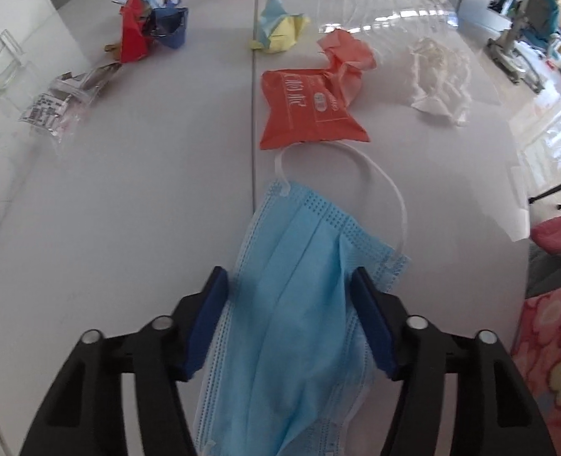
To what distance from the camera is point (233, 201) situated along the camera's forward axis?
0.451 feet

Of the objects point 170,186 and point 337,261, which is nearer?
point 337,261

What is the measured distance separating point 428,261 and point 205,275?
122mm

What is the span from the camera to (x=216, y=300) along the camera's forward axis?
0.098 metres

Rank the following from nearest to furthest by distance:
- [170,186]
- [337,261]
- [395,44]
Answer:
[337,261], [170,186], [395,44]

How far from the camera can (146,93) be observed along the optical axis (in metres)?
0.163

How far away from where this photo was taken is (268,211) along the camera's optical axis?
0.129 meters

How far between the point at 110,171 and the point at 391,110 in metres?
0.200

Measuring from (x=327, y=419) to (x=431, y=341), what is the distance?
0.242 feet

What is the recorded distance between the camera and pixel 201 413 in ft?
0.334

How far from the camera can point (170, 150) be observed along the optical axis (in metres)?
0.147

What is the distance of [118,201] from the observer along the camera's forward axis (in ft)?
0.460

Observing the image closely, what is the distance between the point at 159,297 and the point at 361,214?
0.119m

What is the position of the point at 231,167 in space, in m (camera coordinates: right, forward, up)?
(-0.028, 0.143, 0.035)

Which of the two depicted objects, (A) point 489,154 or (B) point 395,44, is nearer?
(A) point 489,154

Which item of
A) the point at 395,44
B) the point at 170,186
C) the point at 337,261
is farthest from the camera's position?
the point at 395,44

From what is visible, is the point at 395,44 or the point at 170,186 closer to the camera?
the point at 170,186

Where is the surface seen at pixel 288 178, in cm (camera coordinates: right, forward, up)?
(0.4, 14.0, 2.7)

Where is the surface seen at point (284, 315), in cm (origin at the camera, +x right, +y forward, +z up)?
(0.1, 10.8, -3.8)

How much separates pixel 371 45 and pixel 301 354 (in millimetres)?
234

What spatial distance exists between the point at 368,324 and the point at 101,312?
148mm

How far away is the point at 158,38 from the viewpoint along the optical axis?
0.520 feet

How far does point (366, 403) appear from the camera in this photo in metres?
0.107
